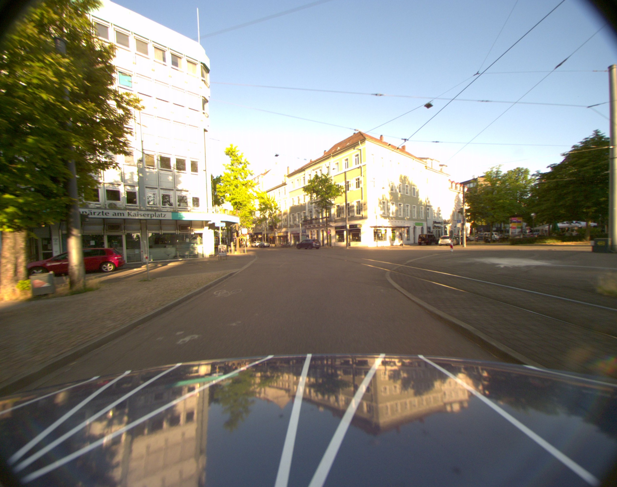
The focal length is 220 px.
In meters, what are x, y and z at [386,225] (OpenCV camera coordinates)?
(12.87, -3.38, 36.31)

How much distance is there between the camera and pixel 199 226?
66.8ft

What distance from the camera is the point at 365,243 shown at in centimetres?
3522

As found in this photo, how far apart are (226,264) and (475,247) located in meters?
27.3

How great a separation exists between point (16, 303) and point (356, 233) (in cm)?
4260

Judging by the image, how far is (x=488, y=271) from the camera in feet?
31.0

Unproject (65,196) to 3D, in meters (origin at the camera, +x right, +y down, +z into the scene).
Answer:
(-7.89, -1.58, 6.99)

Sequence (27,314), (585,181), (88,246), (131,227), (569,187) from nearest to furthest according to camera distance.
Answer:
(27,314)
(131,227)
(88,246)
(569,187)
(585,181)

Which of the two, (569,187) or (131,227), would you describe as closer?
(131,227)

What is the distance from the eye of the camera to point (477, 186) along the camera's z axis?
1404 inches

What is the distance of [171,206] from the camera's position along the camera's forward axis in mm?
22070

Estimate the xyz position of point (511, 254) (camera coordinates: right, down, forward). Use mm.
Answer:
(13910, 603, 14912)

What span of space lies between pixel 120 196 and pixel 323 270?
20.4m

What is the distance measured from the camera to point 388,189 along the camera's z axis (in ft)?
124

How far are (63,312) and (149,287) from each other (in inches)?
113

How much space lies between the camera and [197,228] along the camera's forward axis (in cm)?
2025

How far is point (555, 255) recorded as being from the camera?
1359cm

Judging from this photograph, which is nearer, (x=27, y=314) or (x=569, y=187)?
(x=27, y=314)

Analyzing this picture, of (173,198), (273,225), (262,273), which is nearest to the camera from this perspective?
(262,273)

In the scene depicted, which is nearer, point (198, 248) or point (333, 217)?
point (198, 248)

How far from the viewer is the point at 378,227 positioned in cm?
3617

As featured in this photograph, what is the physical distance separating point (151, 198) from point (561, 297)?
2756 cm

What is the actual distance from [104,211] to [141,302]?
12461 mm
